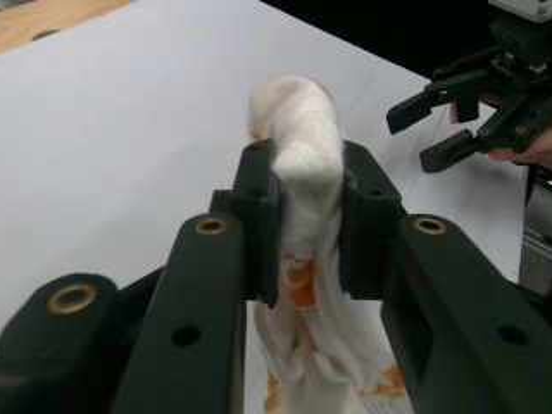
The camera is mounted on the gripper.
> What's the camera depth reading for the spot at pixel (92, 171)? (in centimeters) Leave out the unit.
28.1
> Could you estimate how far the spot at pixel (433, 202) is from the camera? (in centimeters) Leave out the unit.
33.9
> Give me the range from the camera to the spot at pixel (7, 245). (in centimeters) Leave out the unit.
23.1
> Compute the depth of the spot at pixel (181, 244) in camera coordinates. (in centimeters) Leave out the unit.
7.1
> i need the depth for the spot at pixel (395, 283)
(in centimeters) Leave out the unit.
8.0
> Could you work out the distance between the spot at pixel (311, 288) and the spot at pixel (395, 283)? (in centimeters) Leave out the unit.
2.9
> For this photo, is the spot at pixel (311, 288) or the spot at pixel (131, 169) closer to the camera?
spot at pixel (311, 288)
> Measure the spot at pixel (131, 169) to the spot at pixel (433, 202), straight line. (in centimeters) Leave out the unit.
26.1
